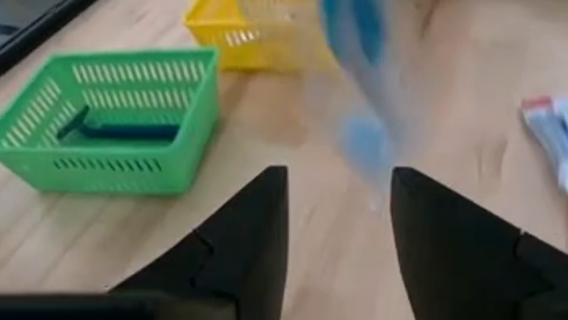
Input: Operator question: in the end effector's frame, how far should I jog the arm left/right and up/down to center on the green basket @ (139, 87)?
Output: Left by 13.9 cm, then down by 8.0 cm.
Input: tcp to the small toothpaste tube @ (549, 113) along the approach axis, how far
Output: 24.1 cm.
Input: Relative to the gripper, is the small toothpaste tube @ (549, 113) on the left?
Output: Nope.
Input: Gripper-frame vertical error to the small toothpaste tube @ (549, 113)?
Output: Down by 7.4 cm.
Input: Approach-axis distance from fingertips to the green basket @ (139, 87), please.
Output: 31.5 cm.
